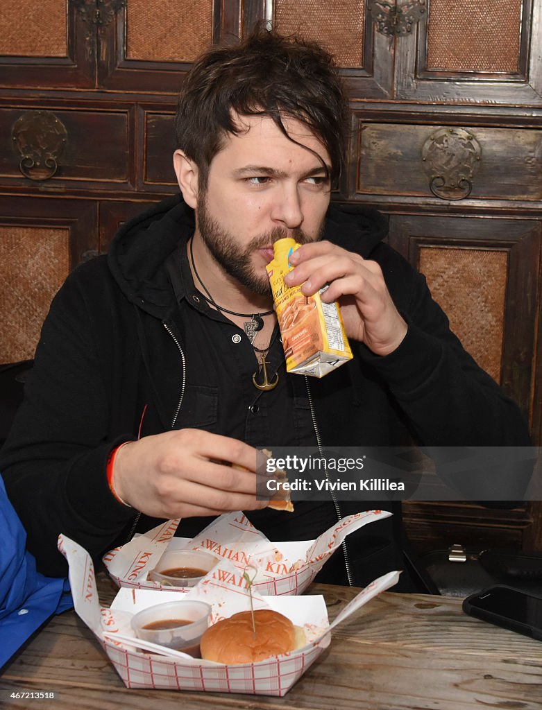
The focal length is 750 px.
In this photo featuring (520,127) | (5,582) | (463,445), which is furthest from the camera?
(520,127)

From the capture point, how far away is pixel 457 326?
217 centimetres

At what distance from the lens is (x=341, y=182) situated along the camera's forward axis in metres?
2.11

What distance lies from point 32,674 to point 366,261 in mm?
708

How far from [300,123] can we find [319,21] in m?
0.96

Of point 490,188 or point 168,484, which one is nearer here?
point 168,484

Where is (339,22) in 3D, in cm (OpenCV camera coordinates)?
(19, -92, 207)

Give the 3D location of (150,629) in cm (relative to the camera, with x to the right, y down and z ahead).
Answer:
(-12, 28, 76)

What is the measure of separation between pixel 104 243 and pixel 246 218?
3.49 feet

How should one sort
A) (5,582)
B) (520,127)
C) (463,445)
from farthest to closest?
(520,127), (463,445), (5,582)

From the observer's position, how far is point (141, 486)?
35.4 inches

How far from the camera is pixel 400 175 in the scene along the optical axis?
2107 mm

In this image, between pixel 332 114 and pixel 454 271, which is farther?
pixel 454 271

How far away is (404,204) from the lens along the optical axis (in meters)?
2.12

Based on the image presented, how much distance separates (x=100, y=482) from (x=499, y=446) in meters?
0.73

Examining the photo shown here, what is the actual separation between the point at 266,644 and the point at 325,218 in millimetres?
933

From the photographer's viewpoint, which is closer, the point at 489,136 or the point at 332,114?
the point at 332,114

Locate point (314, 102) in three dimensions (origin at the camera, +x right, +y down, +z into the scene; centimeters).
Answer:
(7, -44, 130)

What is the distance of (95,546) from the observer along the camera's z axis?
998 mm

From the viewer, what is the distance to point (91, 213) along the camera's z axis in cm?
223

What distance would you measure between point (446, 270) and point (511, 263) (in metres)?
0.18

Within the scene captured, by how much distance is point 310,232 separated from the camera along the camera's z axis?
4.20 feet

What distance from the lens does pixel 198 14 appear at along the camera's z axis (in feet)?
6.91
